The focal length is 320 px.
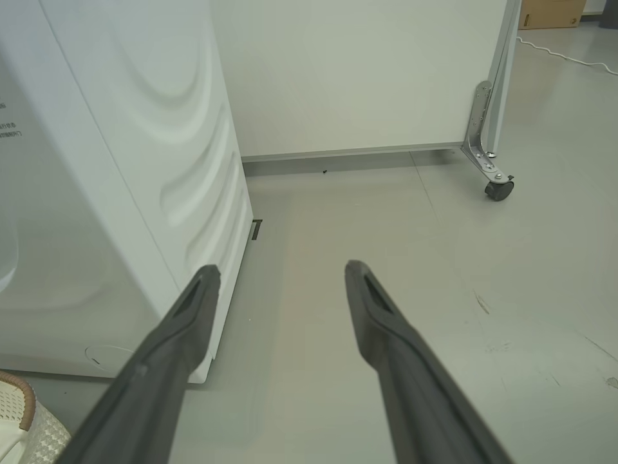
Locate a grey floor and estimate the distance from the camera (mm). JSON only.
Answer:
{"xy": [452, 290], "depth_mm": 601}

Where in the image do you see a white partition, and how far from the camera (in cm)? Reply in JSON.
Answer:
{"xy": [355, 77], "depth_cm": 76.7}

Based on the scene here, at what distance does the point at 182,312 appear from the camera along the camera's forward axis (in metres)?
0.09

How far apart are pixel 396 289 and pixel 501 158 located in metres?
0.60

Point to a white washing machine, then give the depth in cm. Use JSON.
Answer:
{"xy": [66, 162], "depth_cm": 21.7}

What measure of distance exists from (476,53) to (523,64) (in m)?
1.14

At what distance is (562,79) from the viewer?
4.610 feet

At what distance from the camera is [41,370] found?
0.47 metres

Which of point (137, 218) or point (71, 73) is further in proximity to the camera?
point (137, 218)

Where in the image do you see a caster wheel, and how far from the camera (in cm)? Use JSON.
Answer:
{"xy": [499, 189], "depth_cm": 77.9}

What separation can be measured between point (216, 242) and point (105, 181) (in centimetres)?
26.4

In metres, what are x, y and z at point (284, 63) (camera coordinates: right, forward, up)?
(-0.058, 0.737, 0.394)

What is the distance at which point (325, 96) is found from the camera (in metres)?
0.79

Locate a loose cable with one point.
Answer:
[607, 68]

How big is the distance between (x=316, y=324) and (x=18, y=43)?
51.3cm

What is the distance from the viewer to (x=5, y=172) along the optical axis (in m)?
0.22

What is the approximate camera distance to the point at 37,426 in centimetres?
33.3

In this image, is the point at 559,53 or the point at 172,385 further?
the point at 559,53

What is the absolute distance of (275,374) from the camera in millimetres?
495

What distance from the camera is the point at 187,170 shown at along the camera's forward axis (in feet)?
1.33

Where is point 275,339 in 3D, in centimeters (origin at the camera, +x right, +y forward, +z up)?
(-5.8, 53.9, -18.4)

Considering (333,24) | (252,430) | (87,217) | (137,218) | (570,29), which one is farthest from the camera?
(570,29)
